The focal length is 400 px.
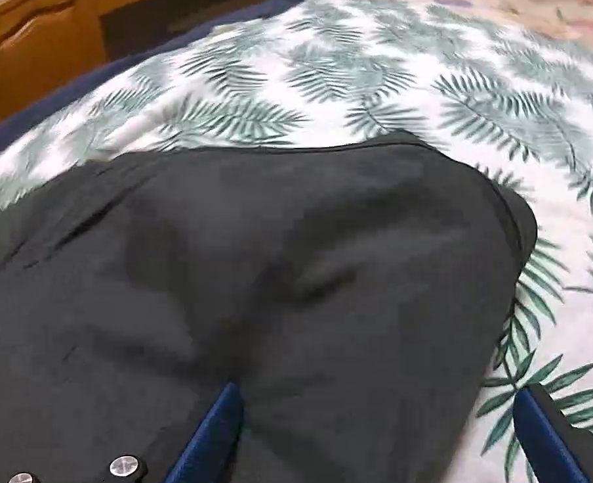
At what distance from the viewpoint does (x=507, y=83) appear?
1.338 feet

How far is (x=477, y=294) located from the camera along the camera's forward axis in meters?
0.126

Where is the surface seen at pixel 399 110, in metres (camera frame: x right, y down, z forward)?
(0.094, -0.126, 0.363)

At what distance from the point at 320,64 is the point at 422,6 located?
0.429m

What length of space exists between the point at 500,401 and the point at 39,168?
484 mm

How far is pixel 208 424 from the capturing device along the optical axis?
8.9 cm

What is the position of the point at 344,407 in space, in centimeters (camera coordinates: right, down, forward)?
(1.2, 4.5, 10.4)

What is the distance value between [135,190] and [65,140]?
1.210ft

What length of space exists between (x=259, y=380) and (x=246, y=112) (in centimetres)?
32.1

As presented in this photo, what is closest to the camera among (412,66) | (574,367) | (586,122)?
(574,367)

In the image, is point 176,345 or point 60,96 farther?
point 60,96

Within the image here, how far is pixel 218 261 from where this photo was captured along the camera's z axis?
12.2 cm

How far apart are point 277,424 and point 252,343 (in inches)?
0.97

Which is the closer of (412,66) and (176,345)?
(176,345)

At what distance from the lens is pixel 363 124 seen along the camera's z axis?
0.347m

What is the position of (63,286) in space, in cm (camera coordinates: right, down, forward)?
(-9.3, 1.5, 14.0)

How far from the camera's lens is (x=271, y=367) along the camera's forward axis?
113 mm

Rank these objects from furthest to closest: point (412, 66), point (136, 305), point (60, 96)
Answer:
point (60, 96) > point (412, 66) > point (136, 305)

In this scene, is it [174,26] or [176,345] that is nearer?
[176,345]

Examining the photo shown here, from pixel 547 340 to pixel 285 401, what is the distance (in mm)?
149

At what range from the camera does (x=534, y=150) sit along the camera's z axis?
0.975 feet

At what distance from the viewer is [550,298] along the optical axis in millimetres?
192

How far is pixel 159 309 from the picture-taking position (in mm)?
127
